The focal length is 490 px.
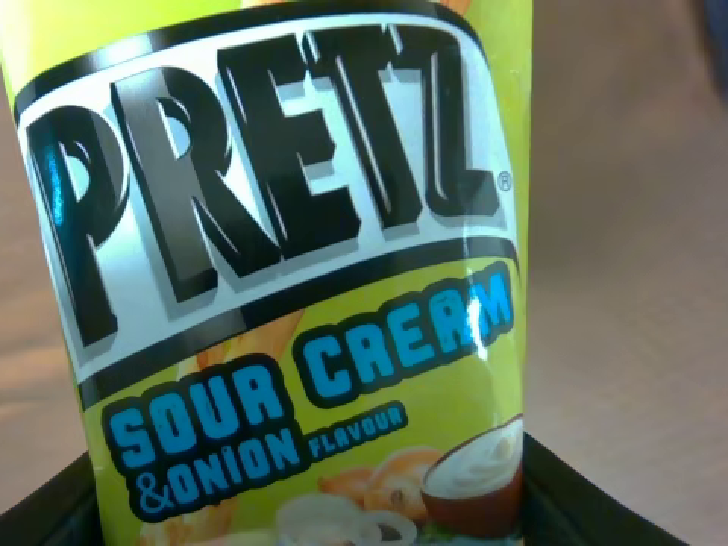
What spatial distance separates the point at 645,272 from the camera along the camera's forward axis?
173 mm

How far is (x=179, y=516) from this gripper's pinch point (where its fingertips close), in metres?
0.04

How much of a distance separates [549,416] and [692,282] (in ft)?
0.21

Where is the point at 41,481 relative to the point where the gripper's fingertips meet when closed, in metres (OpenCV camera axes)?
(-0.128, 0.055, 0.102)

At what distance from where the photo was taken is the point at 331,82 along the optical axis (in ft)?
0.19

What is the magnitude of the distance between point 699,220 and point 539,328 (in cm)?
6.1

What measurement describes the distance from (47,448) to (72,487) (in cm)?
16.9

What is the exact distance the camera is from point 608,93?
0.17 m

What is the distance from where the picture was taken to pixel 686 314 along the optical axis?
17.2 cm

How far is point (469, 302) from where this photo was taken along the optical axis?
0.205 ft

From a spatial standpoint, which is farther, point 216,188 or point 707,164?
point 707,164

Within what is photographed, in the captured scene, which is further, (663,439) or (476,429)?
(663,439)

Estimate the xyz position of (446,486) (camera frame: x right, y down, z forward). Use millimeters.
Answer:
(10, 26, 62)

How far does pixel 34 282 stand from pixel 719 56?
265 mm

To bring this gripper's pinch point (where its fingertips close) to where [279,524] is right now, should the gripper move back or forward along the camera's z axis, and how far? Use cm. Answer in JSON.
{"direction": "back", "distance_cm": 3.5}

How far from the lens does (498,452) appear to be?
0.212 ft

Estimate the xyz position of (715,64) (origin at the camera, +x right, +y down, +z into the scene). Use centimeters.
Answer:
(11.2, -6.7, 16.9)

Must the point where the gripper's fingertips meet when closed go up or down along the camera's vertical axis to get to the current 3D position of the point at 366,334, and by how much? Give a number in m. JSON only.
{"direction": "up", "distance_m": 0.027}

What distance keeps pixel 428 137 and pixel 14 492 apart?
0.24m

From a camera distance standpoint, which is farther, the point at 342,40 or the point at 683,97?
the point at 683,97

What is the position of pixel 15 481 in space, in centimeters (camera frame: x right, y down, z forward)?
(-15.1, 9.1, 19.8)

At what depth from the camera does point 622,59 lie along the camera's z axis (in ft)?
0.56

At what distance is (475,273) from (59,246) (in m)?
0.05

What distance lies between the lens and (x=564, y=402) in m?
0.18

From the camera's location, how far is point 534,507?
0.07 metres
